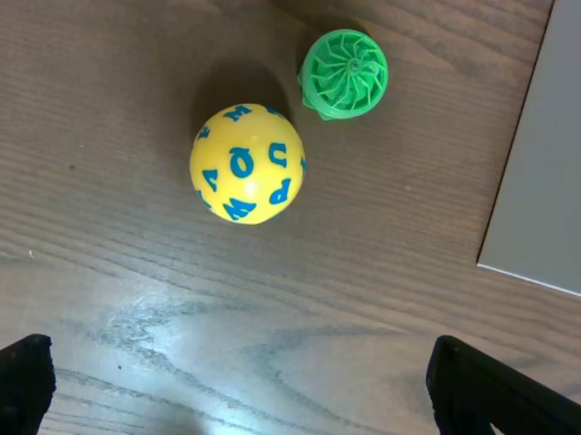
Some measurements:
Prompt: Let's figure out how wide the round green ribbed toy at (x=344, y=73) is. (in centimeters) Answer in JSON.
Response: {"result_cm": 5.2}

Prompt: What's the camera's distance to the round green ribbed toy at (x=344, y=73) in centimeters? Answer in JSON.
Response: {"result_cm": 22.7}

